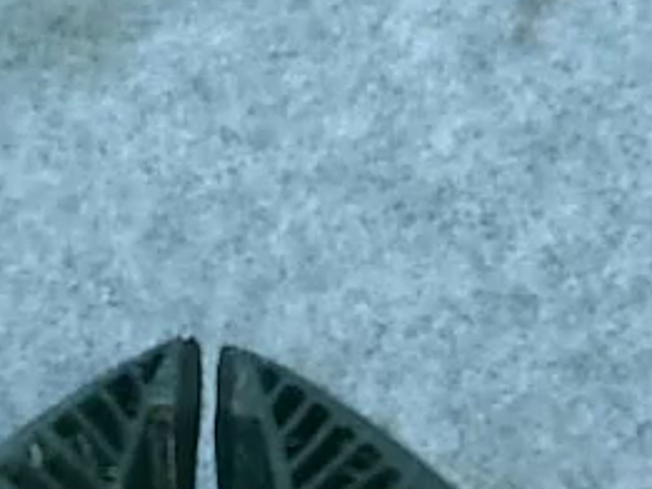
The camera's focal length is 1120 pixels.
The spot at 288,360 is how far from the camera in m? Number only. 0.138
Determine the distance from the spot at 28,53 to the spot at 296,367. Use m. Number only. 0.052
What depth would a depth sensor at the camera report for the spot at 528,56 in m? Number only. 0.140
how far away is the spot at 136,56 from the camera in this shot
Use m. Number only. 0.141
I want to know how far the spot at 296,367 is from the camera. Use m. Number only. 0.138
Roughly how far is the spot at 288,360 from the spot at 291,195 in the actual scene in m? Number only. 0.020
